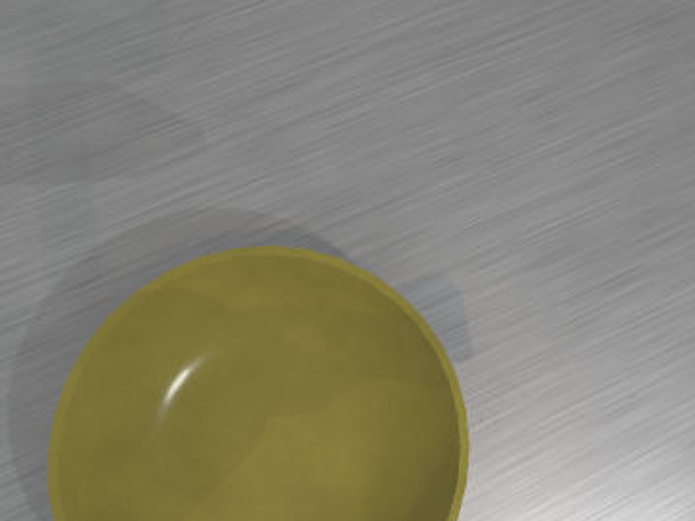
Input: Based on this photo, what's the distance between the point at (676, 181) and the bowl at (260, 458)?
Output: approx 188 millimeters
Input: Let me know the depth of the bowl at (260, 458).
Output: 308 millimeters or so.
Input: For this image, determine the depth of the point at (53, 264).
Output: About 317 millimeters.
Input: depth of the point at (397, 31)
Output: Its depth is about 338 millimeters.
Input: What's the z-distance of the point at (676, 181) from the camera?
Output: The point at (676, 181) sits about 336 millimeters away.
